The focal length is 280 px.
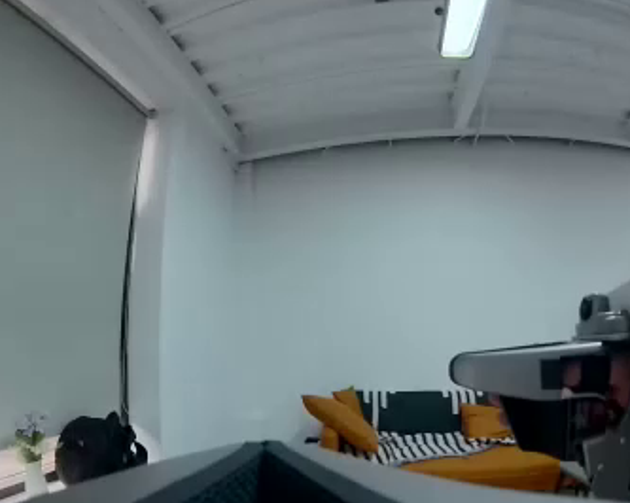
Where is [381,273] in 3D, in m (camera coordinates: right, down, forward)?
(0.510, 0.160, 2.226)

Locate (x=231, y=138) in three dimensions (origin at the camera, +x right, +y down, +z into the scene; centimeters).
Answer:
(-65.2, -94.7, 228.0)

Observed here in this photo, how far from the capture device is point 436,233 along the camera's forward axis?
225.1cm

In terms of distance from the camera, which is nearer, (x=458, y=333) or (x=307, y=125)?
(x=458, y=333)

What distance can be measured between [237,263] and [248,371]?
36.11 inches

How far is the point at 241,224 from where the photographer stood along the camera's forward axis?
2.45 metres

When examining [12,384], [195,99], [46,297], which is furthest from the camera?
[195,99]

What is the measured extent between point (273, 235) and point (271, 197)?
35.5 cm

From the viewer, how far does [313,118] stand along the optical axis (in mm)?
2400

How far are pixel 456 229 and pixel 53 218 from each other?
2.57 metres

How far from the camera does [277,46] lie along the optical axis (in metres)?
1.69

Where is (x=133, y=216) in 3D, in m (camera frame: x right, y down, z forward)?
(-1.044, -0.243, 1.481)

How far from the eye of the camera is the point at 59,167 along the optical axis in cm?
98.8

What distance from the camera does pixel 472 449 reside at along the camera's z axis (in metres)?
1.38

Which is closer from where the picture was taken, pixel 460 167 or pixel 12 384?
pixel 12 384

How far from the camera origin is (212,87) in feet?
6.34

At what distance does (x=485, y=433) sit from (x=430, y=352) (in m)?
0.69

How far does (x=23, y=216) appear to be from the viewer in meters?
0.80

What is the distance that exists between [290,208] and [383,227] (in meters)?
0.77

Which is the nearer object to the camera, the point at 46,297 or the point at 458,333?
the point at 46,297

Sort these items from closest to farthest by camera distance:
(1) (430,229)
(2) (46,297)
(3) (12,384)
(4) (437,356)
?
(3) (12,384) < (2) (46,297) < (4) (437,356) < (1) (430,229)

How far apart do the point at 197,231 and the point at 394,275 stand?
146.5 centimetres

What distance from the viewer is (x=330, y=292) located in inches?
88.06
